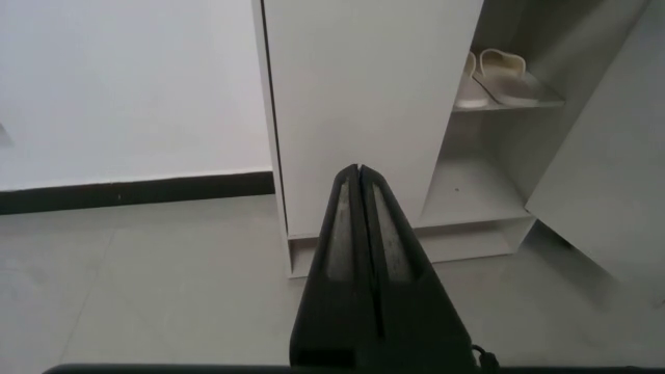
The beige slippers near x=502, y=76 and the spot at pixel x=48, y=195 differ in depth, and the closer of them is the beige slippers near x=502, y=76.
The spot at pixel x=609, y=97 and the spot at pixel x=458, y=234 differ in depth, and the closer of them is the spot at pixel x=609, y=97.
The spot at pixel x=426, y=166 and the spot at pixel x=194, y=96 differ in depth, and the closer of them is the spot at pixel x=426, y=166.
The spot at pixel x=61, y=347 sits 25.2 inches from the camera.
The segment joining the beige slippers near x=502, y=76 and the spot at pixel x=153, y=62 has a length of 26.4 inches.
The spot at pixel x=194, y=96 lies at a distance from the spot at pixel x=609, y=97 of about 29.3 inches.
